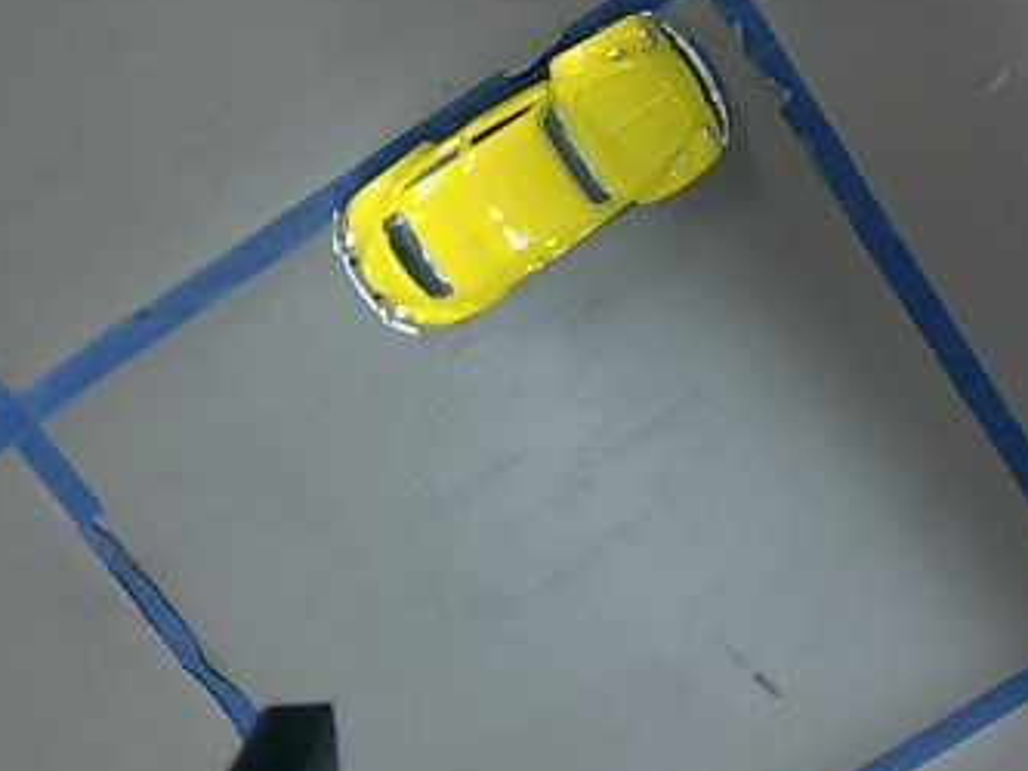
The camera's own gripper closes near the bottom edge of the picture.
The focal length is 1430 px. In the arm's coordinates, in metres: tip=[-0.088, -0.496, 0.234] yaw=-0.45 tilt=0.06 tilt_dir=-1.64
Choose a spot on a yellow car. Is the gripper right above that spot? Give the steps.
Yellow car: at (622, 124)
Spot straight below the gripper: (664, 278)
Gap right in the picture ≈ -0.011 m
Gap up in the picture ≈ 0.049 m
Picture right, in the arm's axes = (cos(yaw), sin(yaw)) = (cos(-0.45), sin(-0.45)) = (0.900, -0.435)
Picture up, in the arm's axes = (-sin(yaw), cos(yaw)) = (0.435, 0.900)
Move = gap right × picture right + gap up × picture up = -0.011 × (0.900, -0.435) + 0.049 × (0.435, 0.900) = (0.011, 0.049) m
New position = tip + move = (-0.088, -0.496) + (0.011, 0.049) = (-0.077, -0.447) m
Length of the move = √(0.011² + 0.049²) = 0.050 m
Lined up (within 0.02 m)? 0.050 ≥ 0.02, so no
